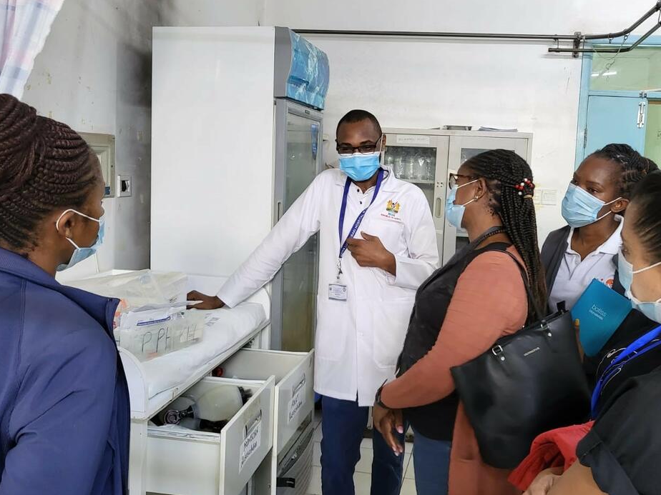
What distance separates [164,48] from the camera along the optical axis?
2483mm

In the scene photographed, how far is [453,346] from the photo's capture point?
1.34m

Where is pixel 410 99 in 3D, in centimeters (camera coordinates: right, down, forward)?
(59, -109, 423)

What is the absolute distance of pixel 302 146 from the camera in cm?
300

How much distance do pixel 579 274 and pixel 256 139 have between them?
1398 millimetres

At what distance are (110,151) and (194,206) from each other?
397 mm

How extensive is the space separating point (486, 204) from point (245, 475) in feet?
3.39

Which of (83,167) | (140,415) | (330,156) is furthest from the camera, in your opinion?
(330,156)

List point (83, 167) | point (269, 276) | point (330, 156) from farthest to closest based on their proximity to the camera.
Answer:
point (330, 156)
point (269, 276)
point (83, 167)

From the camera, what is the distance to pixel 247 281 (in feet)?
7.66

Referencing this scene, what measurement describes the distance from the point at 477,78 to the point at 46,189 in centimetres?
376

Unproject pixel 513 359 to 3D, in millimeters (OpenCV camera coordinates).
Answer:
(401, 245, 1251)

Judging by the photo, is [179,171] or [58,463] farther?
[179,171]

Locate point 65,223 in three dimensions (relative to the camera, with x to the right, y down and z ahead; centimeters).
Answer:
(-40, -4, 91)

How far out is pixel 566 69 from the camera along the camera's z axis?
4017 millimetres

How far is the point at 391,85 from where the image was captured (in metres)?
4.25

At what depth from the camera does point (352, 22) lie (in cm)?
424

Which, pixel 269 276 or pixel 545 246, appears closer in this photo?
pixel 545 246

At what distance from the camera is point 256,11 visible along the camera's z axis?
416cm

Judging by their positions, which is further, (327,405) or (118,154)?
(118,154)

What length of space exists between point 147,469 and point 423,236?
3.98ft

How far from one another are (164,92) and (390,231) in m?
1.15

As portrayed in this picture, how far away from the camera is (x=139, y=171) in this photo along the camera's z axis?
271 centimetres
